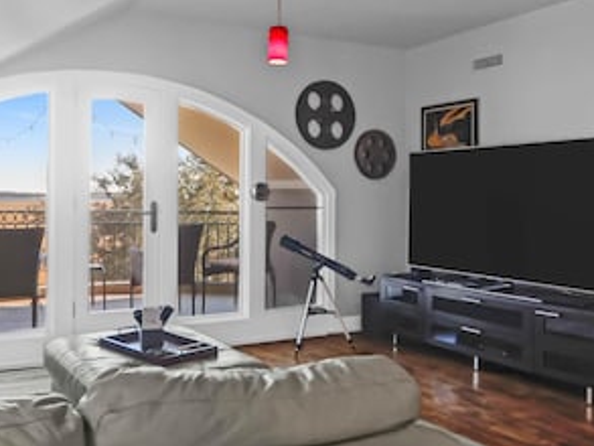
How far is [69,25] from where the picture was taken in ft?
12.4

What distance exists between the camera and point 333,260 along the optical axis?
5509 millimetres

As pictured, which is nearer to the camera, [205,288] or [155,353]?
[155,353]

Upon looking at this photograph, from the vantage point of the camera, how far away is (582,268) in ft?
13.6

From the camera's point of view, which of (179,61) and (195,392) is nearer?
(195,392)

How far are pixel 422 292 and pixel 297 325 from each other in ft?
3.73

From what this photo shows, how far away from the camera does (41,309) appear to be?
4.61 m

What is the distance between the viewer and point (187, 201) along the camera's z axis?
16.8ft

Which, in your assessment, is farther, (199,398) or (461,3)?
(461,3)

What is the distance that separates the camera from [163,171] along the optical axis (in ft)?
16.1

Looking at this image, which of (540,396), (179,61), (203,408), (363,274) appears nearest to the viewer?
(203,408)

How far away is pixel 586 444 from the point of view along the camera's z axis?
3336mm

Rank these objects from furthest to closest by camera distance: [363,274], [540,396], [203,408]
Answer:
[363,274] → [540,396] → [203,408]

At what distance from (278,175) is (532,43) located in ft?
6.99

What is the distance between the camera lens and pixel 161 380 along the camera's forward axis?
111 centimetres

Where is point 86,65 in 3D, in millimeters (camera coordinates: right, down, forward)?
(-1494, -1109, 4595)

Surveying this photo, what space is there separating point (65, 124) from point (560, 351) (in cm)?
348

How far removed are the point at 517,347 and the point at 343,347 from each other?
1.40m

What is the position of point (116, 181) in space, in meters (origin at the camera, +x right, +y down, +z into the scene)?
(-1.32, -0.30, 4.78)

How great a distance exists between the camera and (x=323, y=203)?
565cm

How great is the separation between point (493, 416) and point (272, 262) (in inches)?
91.3

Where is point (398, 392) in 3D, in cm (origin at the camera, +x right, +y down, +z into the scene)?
(18, 31, 128)

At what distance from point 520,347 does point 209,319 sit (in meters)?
2.23
